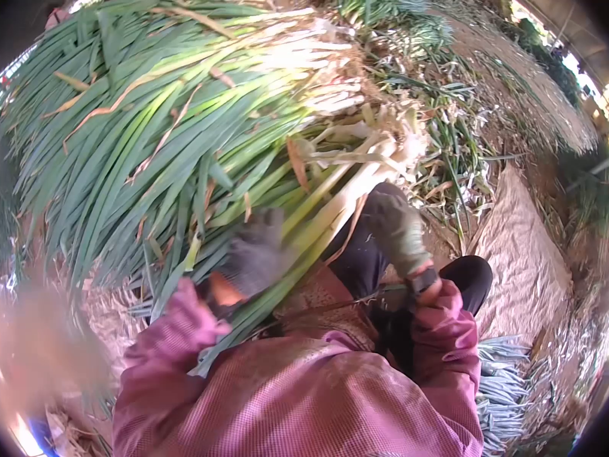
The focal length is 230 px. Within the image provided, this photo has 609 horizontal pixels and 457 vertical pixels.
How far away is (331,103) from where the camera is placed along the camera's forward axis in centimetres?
55.0

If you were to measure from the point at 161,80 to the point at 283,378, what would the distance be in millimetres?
504

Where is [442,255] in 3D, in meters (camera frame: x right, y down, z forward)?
(0.617, 0.124, 0.912)

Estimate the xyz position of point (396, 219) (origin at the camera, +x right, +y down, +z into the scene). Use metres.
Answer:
(0.142, -0.014, 0.343)

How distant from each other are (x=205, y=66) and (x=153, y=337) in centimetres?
48.6

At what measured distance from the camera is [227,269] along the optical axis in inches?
12.20

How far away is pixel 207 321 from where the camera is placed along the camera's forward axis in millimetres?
267

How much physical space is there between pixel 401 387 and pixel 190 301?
0.29 meters

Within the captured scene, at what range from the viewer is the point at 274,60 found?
447 millimetres

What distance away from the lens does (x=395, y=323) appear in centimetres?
44.5

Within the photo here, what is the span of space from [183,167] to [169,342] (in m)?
0.30

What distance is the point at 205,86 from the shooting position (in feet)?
1.13

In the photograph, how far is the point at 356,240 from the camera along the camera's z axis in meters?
0.45

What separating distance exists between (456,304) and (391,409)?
20.5 centimetres

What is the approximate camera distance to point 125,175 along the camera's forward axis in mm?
308

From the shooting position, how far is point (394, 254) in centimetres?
34.8

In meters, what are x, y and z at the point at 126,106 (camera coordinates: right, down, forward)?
(-0.316, -0.216, 0.281)

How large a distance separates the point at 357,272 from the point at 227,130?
38.5 cm
